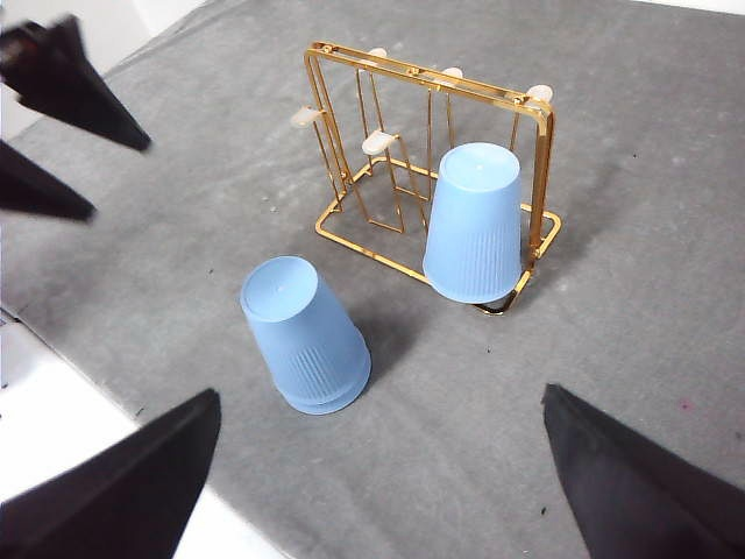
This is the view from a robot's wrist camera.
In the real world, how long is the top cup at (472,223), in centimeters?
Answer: 12.7 centimeters.
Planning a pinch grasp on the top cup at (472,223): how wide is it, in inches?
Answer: 2.7 inches.
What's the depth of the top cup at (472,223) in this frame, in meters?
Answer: 0.376 meters.
